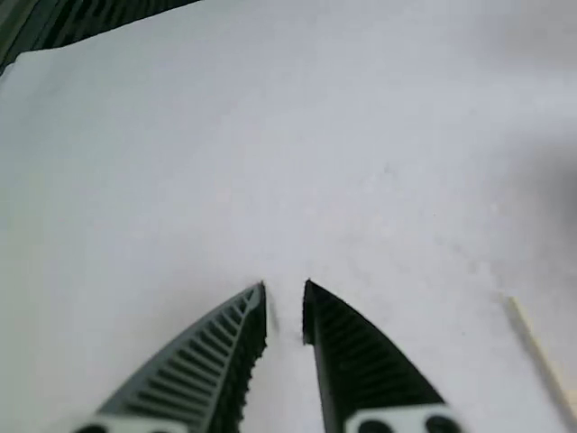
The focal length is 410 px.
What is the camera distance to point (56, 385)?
9.40 inches

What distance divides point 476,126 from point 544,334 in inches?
4.18

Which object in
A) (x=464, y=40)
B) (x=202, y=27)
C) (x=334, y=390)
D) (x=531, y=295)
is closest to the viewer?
(x=334, y=390)

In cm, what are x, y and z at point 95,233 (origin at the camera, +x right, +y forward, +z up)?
(-12.1, 27.2, -1.5)

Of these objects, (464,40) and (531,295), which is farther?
(464,40)

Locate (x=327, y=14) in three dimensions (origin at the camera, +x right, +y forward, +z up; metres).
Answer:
(0.033, 0.279, 0.133)

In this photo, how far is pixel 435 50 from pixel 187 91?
0.541 ft

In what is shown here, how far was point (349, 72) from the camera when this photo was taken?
256mm

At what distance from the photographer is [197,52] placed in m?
0.304

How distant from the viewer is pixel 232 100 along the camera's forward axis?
277mm

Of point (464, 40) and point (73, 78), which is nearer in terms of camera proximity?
point (464, 40)

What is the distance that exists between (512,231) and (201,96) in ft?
0.686

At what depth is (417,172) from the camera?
0.218 metres

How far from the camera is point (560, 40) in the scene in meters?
0.221

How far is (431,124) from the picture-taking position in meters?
0.226

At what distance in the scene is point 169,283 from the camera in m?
0.240

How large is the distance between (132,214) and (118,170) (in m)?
0.040

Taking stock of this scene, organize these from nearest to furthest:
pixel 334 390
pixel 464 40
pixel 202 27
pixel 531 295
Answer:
pixel 334 390
pixel 531 295
pixel 464 40
pixel 202 27

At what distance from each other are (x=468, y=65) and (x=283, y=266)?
15.3 cm

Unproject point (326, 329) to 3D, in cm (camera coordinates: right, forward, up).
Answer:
(1.3, 11.0, -3.2)

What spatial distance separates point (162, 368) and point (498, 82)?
8.70 inches

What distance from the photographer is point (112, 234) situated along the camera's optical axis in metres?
0.267

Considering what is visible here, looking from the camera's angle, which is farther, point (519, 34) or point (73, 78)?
point (73, 78)
